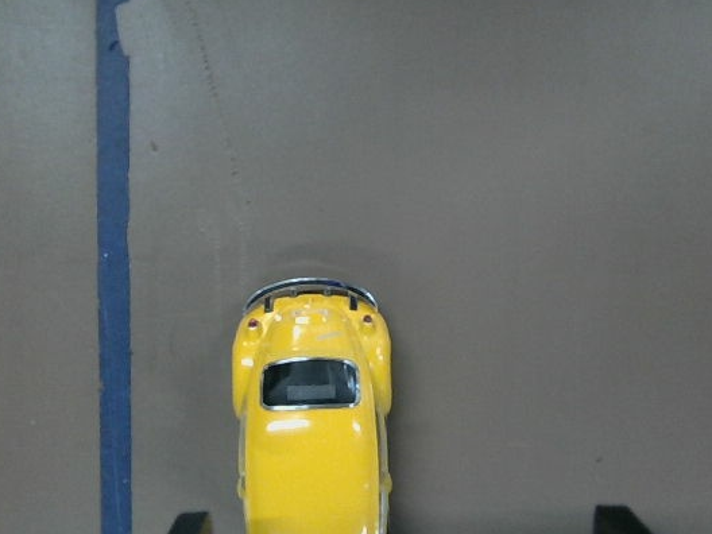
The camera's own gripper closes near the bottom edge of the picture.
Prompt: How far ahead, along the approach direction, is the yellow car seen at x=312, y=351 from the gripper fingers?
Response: Looking down the gripper's axis, the fingertips are behind the yellow car seen at x=312, y=351 by 2.1 centimetres.

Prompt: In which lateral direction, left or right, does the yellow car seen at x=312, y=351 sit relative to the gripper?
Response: In this image, the yellow car seen at x=312, y=351 sits on the gripper's left.

